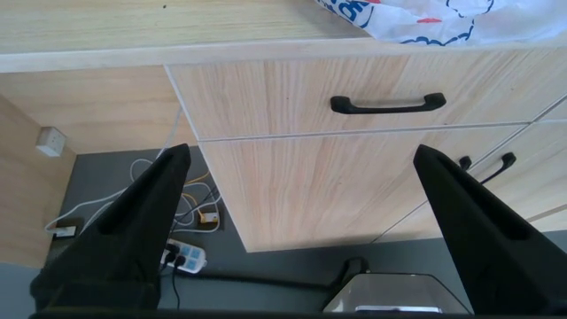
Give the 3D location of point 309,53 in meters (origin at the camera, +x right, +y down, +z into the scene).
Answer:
(0.023, -0.092, 0.246)

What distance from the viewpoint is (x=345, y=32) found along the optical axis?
0.782 feet

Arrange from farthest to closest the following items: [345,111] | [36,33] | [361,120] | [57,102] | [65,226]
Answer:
[65,226]
[57,102]
[361,120]
[345,111]
[36,33]

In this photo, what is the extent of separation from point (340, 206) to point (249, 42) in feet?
1.565

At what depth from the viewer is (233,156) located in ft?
1.277

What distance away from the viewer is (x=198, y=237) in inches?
40.50

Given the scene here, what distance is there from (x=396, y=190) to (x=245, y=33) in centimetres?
45.8

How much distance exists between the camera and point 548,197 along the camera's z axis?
0.742 meters

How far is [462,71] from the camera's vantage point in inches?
11.44

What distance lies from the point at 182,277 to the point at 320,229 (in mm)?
515

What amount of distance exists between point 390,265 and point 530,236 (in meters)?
1.072

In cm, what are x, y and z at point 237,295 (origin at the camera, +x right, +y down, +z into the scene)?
(-14.6, 44.0, 96.6)

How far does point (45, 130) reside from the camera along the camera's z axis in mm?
983

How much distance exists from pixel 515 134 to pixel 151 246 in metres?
0.502

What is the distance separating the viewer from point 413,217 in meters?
0.783

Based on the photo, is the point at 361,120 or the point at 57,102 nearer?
the point at 361,120

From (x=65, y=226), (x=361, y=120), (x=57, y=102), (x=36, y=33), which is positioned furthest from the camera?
(x=65, y=226)

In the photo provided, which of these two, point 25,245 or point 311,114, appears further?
point 25,245

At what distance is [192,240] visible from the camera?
1.023 meters

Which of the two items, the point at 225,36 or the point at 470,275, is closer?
the point at 470,275

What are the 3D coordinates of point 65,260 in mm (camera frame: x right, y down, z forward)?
(-53, 24, 72)

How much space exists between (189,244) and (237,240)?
0.168m

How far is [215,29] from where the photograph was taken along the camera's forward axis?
0.777 ft
